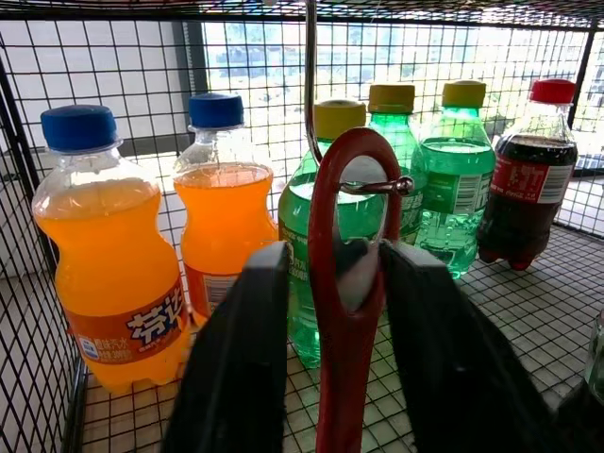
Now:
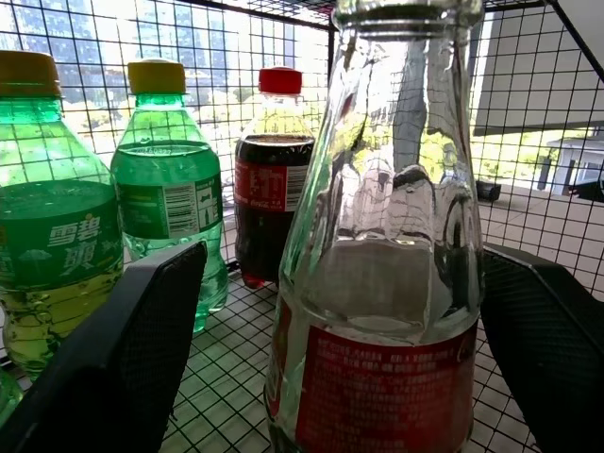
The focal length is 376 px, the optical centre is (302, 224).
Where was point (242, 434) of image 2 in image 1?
hidden
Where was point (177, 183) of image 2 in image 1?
[470, 174]
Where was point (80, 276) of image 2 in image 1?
[405, 231]
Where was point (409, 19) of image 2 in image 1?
out of view
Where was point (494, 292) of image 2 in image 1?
on the gripper
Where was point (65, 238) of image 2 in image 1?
[406, 205]
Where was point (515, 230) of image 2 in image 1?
out of view
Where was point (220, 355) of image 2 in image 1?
hidden
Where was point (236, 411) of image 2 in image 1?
hidden
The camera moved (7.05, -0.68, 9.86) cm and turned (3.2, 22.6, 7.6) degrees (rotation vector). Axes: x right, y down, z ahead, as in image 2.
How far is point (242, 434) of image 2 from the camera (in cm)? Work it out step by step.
In image 1: hidden, so can't triangulate
Depth ≈ 17.5 cm
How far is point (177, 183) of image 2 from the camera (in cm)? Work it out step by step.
In image 1: (470, 174)
Lens distortion: small
With the camera's turn undone = (470, 174) rotated by (-3.2, -22.6, -7.6) degrees = (306, 188)
Shift in x = 306 - 177 = 129 px
Pixels from centre = 306 - 302 = 4 px
Depth = (focal length * move right - pixels from centre * move ahead) / shift = (376 * 7.05 - 4 * 9.86) / 129 = (2650.8 - 39.44) / 129 = 2611.36 / 129 = 20.2 cm
